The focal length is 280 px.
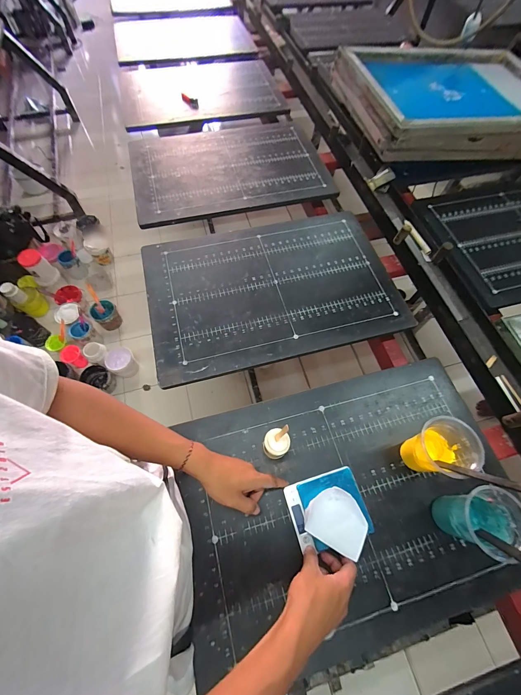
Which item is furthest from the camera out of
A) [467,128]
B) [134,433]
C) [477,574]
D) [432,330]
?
[432,330]

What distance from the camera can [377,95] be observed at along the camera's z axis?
2.407 ft

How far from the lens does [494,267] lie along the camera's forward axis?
28.40 inches

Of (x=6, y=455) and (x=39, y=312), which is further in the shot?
(x=39, y=312)

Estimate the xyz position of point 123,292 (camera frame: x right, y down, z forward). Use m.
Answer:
(-0.790, -0.318, 1.636)

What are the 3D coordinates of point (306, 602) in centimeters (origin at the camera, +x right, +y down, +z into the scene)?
(5.8, 31.9, 35.5)

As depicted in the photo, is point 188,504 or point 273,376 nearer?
point 188,504

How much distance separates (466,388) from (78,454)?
1.659m

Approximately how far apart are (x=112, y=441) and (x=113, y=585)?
15.9cm

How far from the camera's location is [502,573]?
1.487ft

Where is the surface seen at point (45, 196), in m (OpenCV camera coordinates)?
(-1.463, -1.030, 1.930)

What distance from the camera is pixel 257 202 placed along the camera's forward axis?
2.650ft

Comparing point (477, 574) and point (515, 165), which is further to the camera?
point (515, 165)

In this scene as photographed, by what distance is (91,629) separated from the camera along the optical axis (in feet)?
0.743

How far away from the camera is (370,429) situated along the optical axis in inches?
21.78

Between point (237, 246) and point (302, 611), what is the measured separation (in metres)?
0.715

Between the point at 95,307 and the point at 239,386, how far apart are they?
0.853 meters

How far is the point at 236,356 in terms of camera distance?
614 mm

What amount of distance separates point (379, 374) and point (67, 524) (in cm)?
55.8

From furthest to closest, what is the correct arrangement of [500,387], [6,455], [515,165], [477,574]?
[515,165] > [500,387] > [477,574] > [6,455]

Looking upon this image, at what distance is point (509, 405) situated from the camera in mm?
555

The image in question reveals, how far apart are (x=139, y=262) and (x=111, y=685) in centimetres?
182.6

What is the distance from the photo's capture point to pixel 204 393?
54.86 inches
